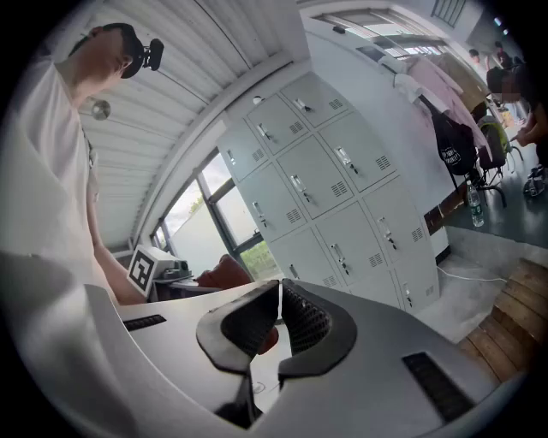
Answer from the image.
**Would you say pixel (247, 263) is behind pixel (175, 230), depth-wise, from the camera's view?
A. No B. Yes**
A. No

**Which of pixel (318, 222) and pixel (229, 250) is at the greater distance from the camera?
A. pixel (229, 250) B. pixel (318, 222)**
A. pixel (229, 250)

**What is the depth value of pixel (164, 157)?
A. 163 centimeters B. 75 centimeters**
A. 163 centimeters

